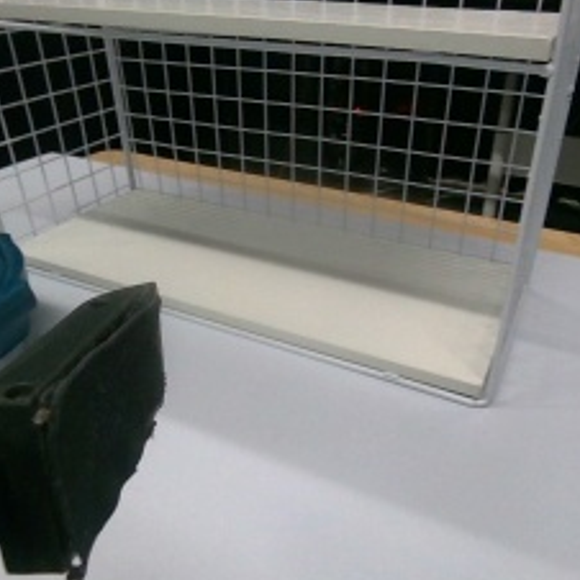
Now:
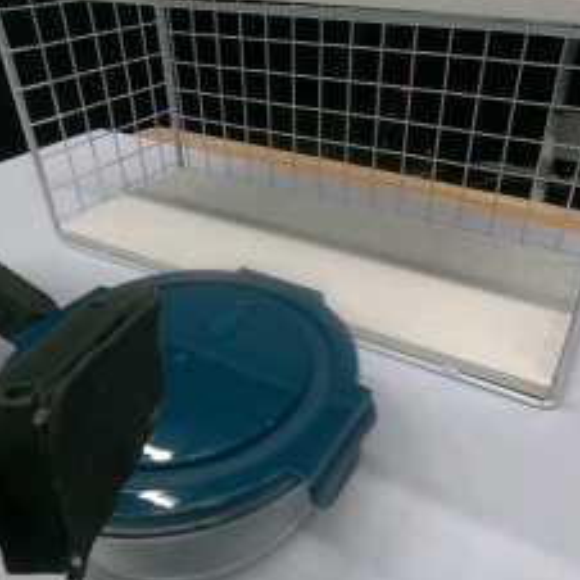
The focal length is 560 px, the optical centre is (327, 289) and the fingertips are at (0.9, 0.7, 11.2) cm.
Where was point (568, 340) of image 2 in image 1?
[500, 343]
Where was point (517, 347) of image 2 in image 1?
[452, 351]
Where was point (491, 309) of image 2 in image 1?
[429, 316]
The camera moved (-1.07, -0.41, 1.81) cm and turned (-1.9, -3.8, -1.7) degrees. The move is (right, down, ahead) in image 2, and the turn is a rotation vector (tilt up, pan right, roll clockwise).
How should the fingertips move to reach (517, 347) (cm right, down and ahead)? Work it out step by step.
In image 1: (452, 351)
Lens distortion: small
Corrected for the turn = (452, 351) rotated by (1.9, 3.8, 1.7) degrees = (489, 337)
Shift in x = 489 - 517 = -28 px
Pixels from centre = 489 - 327 = 162 px
Depth = (focal length × move right - pixels from centre × move ahead) / shift = (560 × (-1.07) - 162 × 1.81) / (-28) = (-599.2 - 293.22) / (-28) = -892.42 / (-28) = 31.9 cm
Right of the camera = (x - centre x) × depth / focal length = (517 - 327) × 31.9 / 560 = 10.8 cm
Down from the camera = (y - centre y) × depth / focal length = (347 - 289) × 31.9 / 560 = 3.3 cm
Offset = (right, down, depth) - fingertips = (10.8, 3.3, 31.9) - (0.9, 0.7, 11.2) = (9.9, 2.6, 20.7) cm
Between the fingers? no
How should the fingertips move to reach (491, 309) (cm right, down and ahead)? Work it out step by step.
In image 1: (429, 316)
Lens distortion: small
Corrected for the turn = (429, 316) rotated by (1.9, 3.8, 1.7) degrees = (467, 301)
Shift in x = 467 - 491 = -24 px
Pixels from centre = 467 - 327 = 140 px
Depth = (focal length × move right - pixels from centre × move ahead) / shift = (560 × (-1.07) - 140 × 1.81) / (-24) = (-599.2 - 253.4) / (-24) = -852.6 / (-24) = 35.5 cm
Right of the camera = (x - centre x) × depth / focal length = (491 - 327) × 35.5 / 560 = 10.4 cm
Down from the camera = (y - centre y) × depth / focal length = (309 - 289) × 35.5 / 560 = 1.3 cm
Offset = (right, down, depth) - fingertips = (10.4, 1.3, 35.5) - (0.9, 0.7, 11.2) = (9.5, 0.6, 24.3) cm
Between the fingers? no
